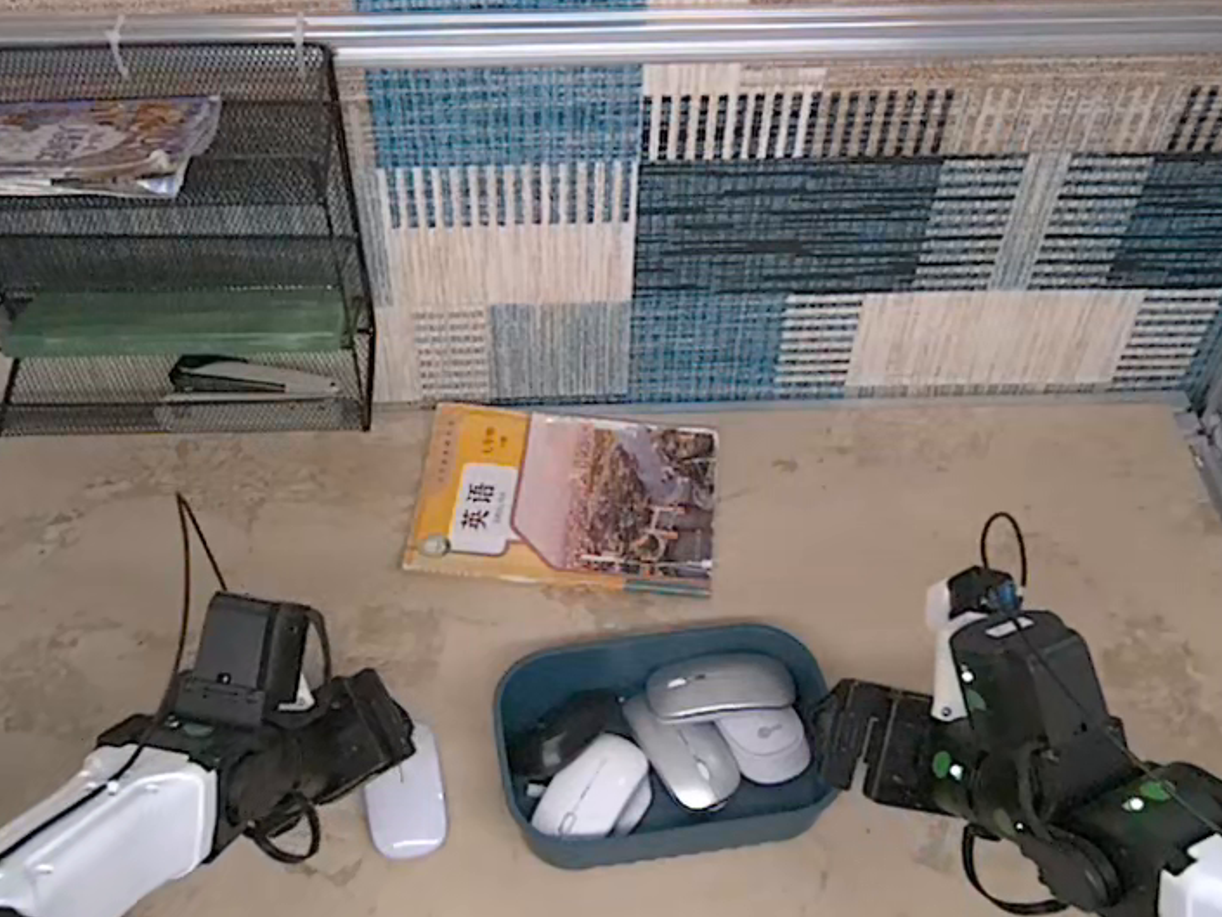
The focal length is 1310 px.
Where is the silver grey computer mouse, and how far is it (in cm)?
(699, 689), 98.7 cm
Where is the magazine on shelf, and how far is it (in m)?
(139, 144), 0.887 m
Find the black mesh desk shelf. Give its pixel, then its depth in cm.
(73, 231), 109.4 cm
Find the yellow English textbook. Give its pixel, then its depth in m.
(598, 501), 1.145 m
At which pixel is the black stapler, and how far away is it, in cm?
(195, 373), 111.2 cm
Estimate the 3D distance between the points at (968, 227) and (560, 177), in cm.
35.3
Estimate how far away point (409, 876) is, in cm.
94.8
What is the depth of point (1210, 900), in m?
0.562
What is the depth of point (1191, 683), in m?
1.039
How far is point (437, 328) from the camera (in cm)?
119.1
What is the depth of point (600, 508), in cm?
113.5
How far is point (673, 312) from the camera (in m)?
1.188
